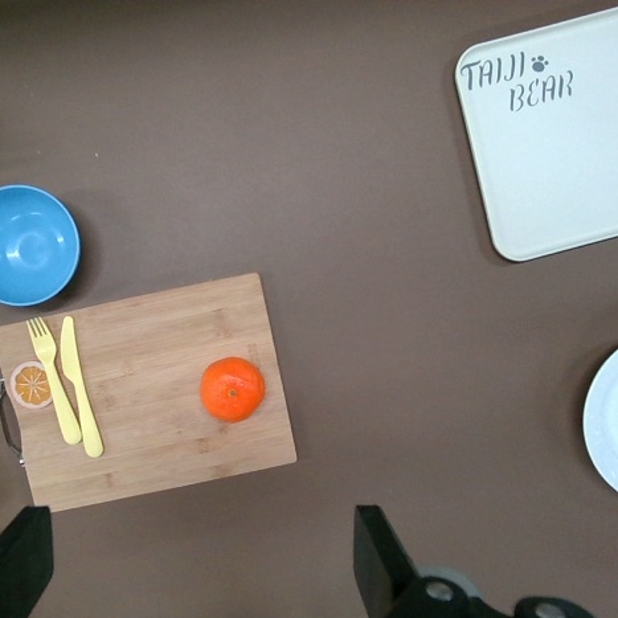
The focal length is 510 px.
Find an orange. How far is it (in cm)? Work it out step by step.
Location: (230, 383)
Opposite edges: (200, 389), (264, 389)
Span in the image = 264 − 200 = 64 px
Physical span ≈ 7.1 cm
Distance = focal length × physical span ÷ span in the image = 510 × 7.1 ÷ 64 = 56.6 cm
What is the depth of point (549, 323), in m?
0.64
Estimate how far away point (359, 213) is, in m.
0.63
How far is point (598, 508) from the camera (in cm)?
65.2
